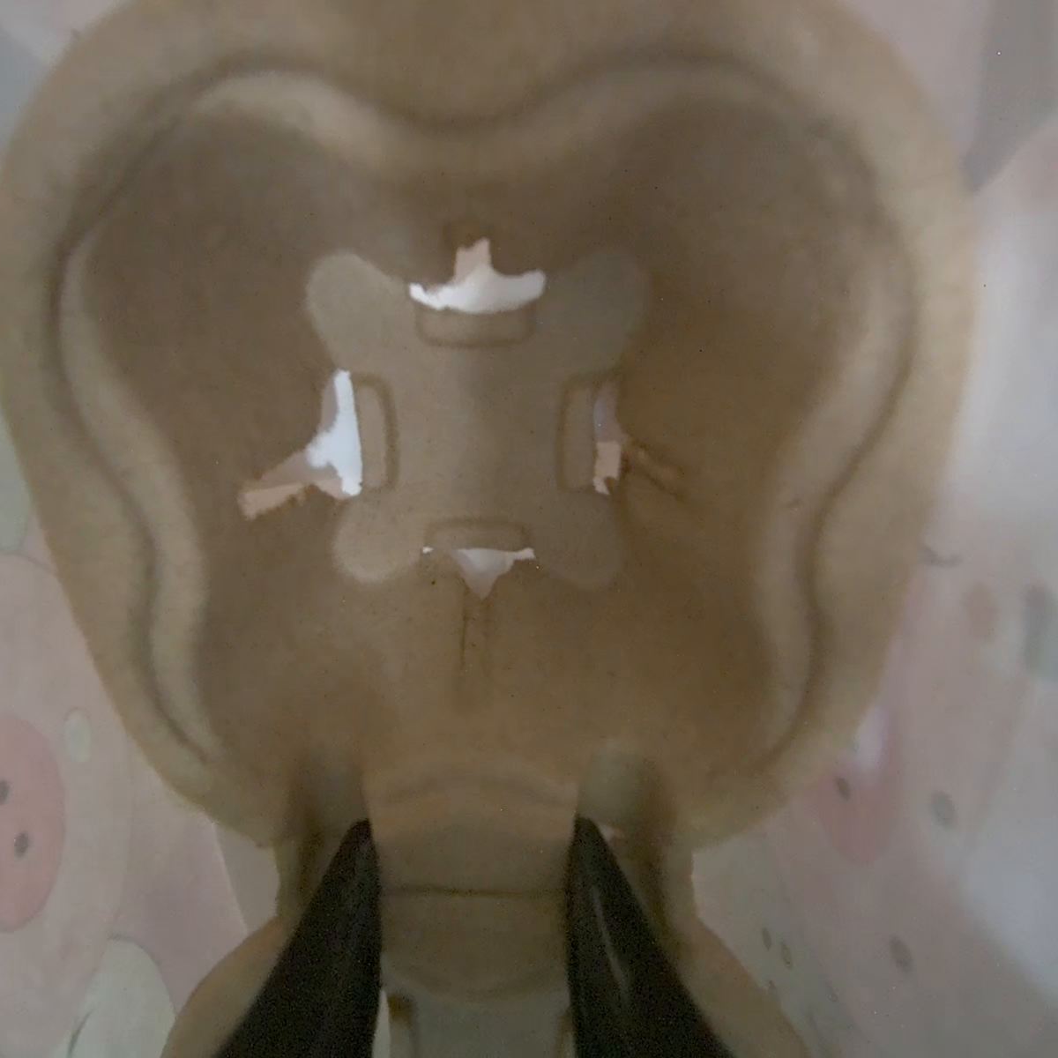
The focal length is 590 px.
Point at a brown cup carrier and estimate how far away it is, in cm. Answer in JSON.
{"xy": [261, 160], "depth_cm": 6.6}
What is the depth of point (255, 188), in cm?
6.9
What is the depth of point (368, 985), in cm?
8.0
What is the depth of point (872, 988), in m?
0.158
